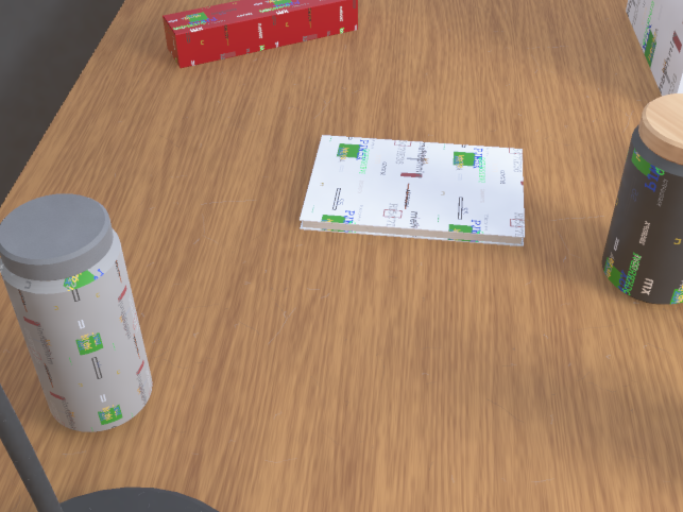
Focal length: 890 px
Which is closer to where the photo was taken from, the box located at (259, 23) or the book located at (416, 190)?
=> The book
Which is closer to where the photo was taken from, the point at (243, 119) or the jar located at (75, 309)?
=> The jar located at (75, 309)
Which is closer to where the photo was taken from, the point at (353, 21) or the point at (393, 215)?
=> The point at (393, 215)
